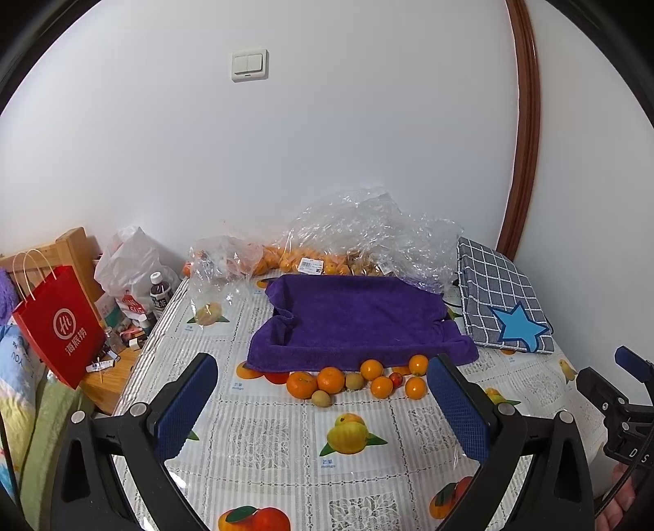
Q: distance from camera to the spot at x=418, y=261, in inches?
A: 21.8
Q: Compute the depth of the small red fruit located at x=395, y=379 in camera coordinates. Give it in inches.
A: 13.6
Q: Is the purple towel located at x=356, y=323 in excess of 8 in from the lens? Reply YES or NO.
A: YES
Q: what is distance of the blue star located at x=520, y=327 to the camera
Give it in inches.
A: 16.4
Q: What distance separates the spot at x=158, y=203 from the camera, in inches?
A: 23.2
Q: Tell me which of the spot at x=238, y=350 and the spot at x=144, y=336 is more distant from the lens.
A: spot at x=144, y=336
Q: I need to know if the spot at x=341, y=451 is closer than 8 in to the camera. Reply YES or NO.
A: NO
